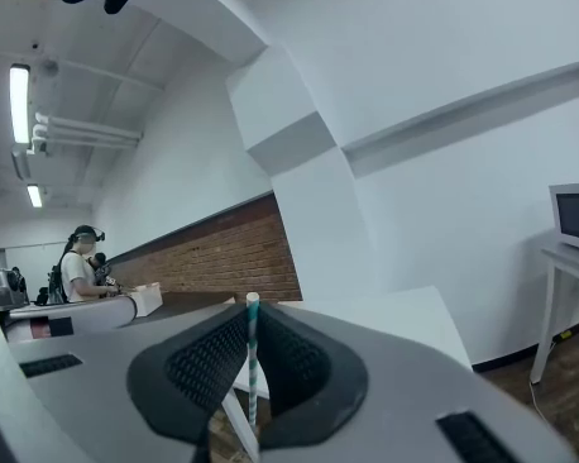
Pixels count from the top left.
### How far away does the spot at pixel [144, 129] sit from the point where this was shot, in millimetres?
approximately 1747 millimetres

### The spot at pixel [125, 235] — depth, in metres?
approximately 2.270 metres

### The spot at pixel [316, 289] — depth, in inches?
approximately 39.3 inches

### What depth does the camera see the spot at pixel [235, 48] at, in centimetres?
approximately 70.5 centimetres

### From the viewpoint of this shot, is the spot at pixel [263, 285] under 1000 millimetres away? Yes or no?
no

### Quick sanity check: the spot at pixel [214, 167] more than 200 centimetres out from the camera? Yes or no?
no

